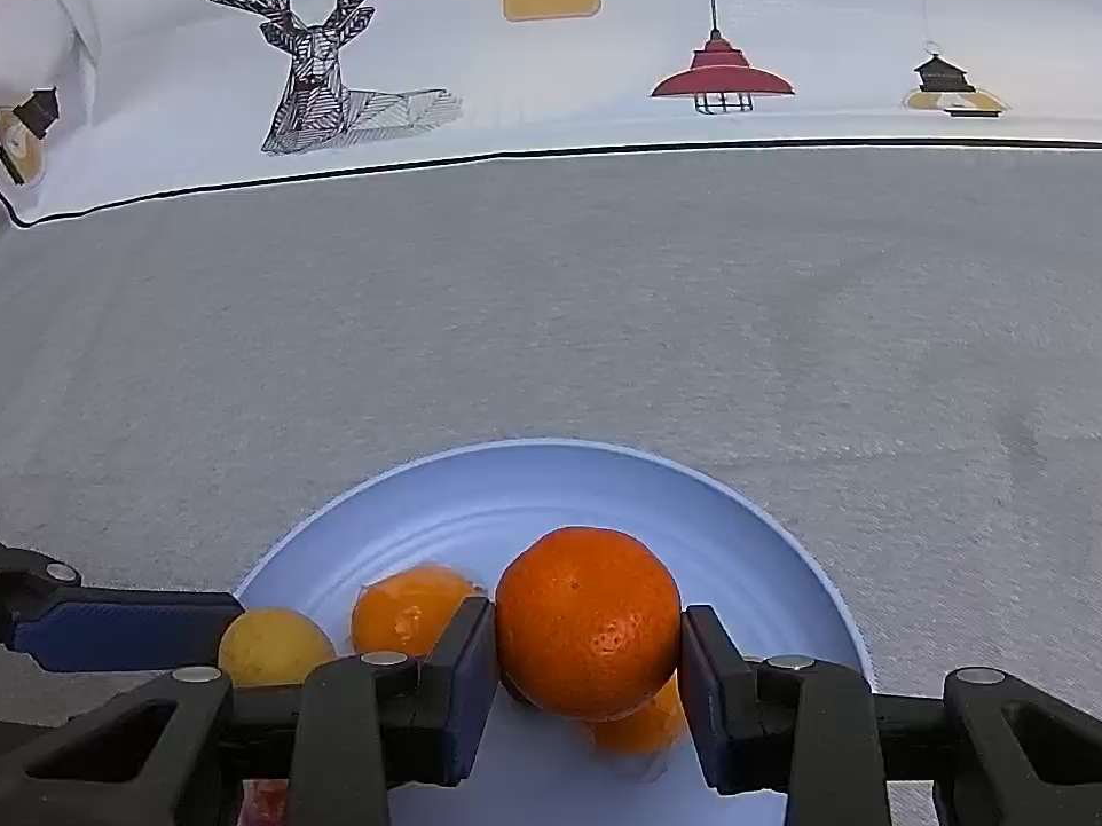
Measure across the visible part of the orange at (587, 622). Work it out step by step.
Real size ≈ 3.3 cm
Edges: (580, 720), (594, 527)
Size in pixels = √((594 - 580)² + (720 - 527)²) = 194 px
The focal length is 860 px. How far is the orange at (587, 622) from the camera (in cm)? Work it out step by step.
Distance from the camera = focal length · real size / size in pixels = 860 · 3.3 / 194 = 14.6 cm
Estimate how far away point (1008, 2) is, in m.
0.45
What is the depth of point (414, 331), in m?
0.35
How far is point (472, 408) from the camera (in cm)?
32.2
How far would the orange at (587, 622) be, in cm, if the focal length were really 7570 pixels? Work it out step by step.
Distance from the camera = focal length · real size / size in pixels = 7570 · 3.3 / 194 = 128.8 cm
